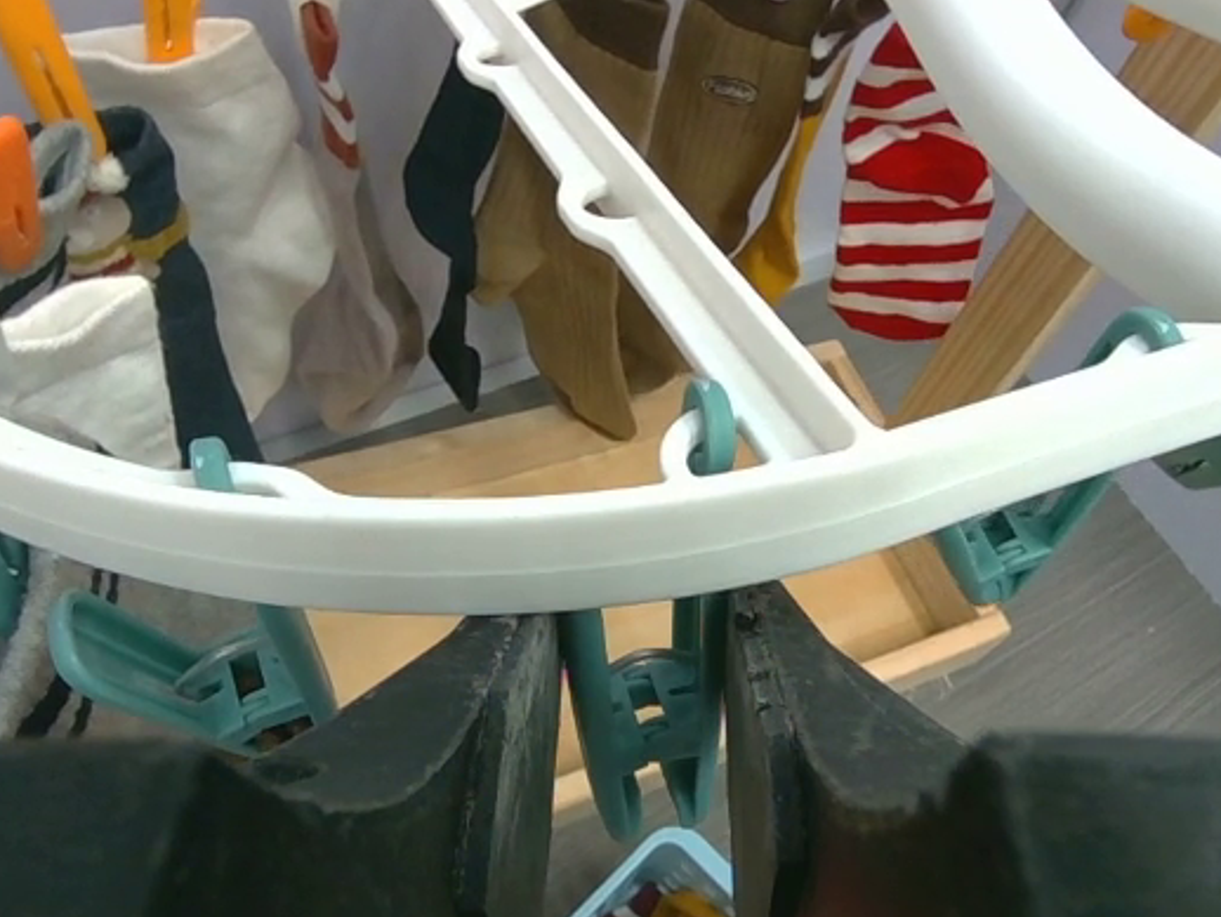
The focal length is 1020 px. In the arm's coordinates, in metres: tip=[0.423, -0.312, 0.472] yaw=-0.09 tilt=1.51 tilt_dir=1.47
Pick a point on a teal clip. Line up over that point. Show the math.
Teal clip: pixel (639, 731)
Going straight down, the gripper lands at: (635, 581)
Error right in the image ≈ 0.000 m
Error up in the image ≈ -0.024 m
Image right, in the arm's axes = (cos(yaw), sin(yaw)) = (cos(-0.09), sin(-0.09)) = (0.996, -0.090)
Image up, in the arm's axes = (-sin(yaw), cos(yaw)) = (0.090, 0.996)
Move = error right × image right + error up × image up = 0.000 × (0.996, -0.090) + (-0.024) × (0.090, 0.996) = (-0.002, -0.024) m
New position = tip + move = (0.423, -0.312) + (-0.002, -0.024) = (0.421, -0.336) m
Distance to move = √((-0.002)² + (-0.024)²) = 0.024 m
Lined up to begin with (within 0.02 m)? 0.024 ≥ 0.02, so no
